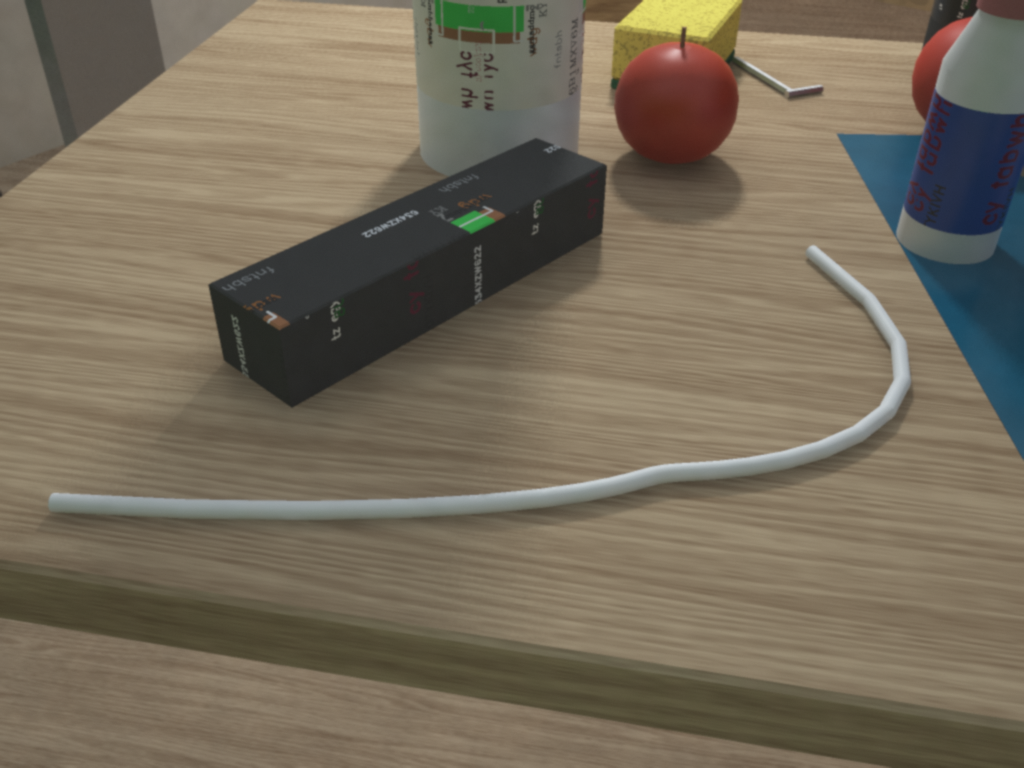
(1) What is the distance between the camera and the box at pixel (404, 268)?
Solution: Estimated at 0.386 m.
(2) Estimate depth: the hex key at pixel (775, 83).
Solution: Estimated at 0.628 m.
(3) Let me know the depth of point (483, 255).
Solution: Roughly 0.419 m from the viewpoint.
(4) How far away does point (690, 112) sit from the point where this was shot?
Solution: It's 0.503 m away.
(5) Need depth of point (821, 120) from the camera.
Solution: 0.593 m from the camera.
